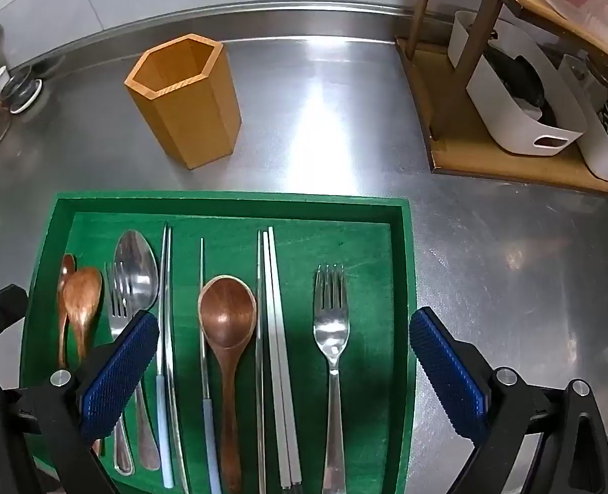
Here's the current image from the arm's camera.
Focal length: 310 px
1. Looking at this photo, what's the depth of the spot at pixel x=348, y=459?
Somewhere near 19 cm.
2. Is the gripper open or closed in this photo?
The gripper is open.
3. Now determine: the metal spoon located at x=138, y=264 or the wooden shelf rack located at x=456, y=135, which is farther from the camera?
The wooden shelf rack is the farther one.
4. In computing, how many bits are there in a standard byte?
Eight bits
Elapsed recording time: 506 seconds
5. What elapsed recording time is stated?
The stated elapsed recording time is 506 seconds.
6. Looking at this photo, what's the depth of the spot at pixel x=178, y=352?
Somewhere near 21 cm.
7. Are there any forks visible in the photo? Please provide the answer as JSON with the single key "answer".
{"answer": "yes"}
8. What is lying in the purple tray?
The tray is green; it holds cutlery.
